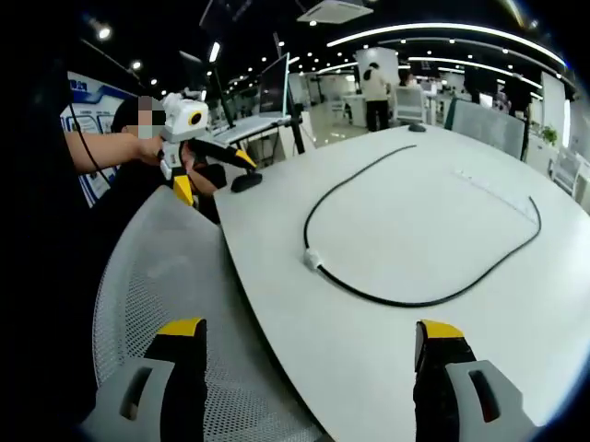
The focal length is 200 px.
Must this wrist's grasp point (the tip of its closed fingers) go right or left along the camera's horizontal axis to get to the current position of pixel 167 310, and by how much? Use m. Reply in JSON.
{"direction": "left", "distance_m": 0.166}

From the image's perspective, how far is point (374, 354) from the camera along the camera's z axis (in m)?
0.169

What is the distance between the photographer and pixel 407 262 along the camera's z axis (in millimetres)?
251

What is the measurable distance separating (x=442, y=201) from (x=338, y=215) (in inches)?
9.25

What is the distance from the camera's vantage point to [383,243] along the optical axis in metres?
0.289

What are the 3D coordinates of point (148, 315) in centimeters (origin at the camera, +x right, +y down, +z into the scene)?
(-16.9, 9.4, 14.6)

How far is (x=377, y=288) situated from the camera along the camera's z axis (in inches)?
9.14

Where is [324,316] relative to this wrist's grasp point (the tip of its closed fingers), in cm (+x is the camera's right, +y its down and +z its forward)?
(2.1, 4.4, 9.4)

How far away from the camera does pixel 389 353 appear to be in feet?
0.540

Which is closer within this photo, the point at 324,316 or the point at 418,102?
the point at 324,316

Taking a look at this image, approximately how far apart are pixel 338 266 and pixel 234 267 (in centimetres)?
19.5

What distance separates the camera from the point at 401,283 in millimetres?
229

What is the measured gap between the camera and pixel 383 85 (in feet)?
7.776

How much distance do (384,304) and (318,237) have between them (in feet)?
0.526

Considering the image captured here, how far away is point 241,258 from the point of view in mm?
325

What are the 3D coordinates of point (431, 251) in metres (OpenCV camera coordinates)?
(0.197, 0.035, 0.253)

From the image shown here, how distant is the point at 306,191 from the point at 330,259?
0.223 m

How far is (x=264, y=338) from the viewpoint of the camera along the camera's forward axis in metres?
0.230

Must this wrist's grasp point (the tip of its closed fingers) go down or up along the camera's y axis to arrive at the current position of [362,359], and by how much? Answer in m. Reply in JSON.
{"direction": "down", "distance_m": 0.078}

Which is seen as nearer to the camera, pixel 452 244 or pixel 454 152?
pixel 452 244

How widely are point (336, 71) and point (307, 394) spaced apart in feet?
20.838

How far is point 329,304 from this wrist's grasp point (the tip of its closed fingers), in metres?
0.114

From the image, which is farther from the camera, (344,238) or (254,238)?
(254,238)

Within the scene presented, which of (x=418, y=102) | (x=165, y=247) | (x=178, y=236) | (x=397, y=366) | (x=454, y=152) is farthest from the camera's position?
(x=418, y=102)

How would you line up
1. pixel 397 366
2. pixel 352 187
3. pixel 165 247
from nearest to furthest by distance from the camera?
pixel 397 366, pixel 165 247, pixel 352 187

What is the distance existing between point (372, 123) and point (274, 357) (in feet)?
12.655

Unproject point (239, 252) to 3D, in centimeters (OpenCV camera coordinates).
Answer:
(-11.7, 4.3, 33.7)
